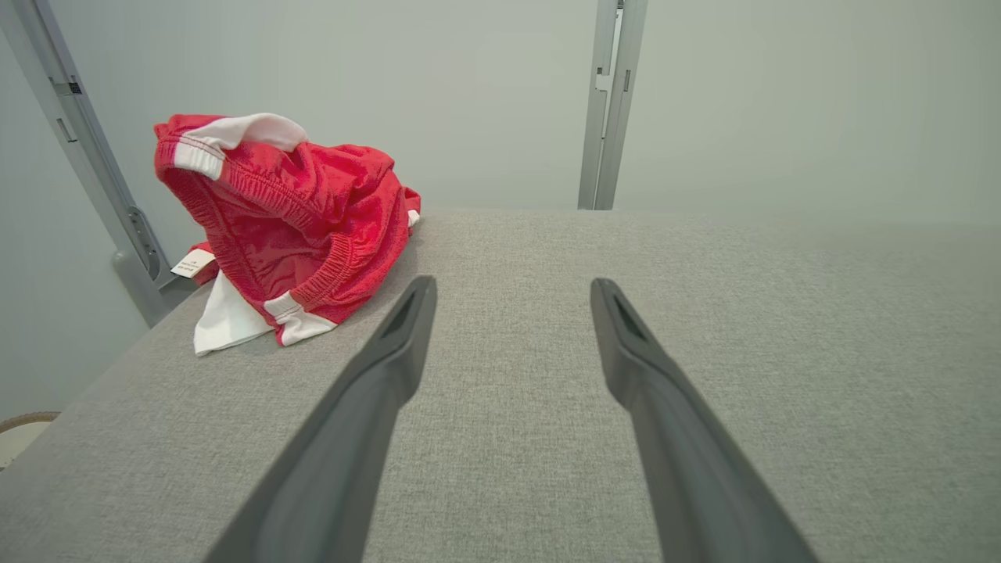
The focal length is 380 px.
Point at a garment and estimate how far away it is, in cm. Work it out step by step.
Location: (303, 208)
Edges: (266, 113), (331, 328)
Size in the image = sqrt((331 - 266)^2 + (328 - 113)^2) = 225 px
Physical size: about 15.5 cm
Distance from the camera = focal length * physical size / size in the image = 380 * 15.5 / 225 = 26.2 cm
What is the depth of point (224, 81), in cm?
69.2
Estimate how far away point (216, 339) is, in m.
0.27
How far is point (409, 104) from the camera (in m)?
0.70
